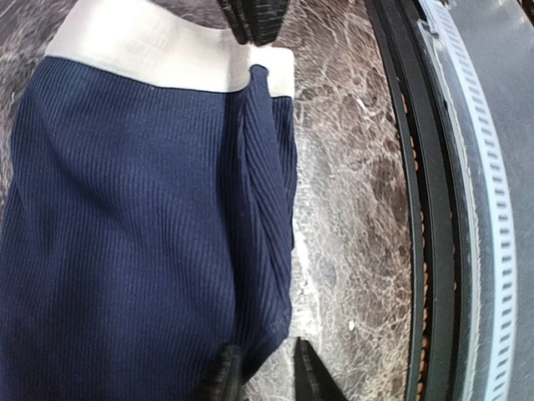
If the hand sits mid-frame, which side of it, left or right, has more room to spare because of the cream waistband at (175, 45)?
right
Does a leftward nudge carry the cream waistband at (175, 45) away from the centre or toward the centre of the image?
away from the centre
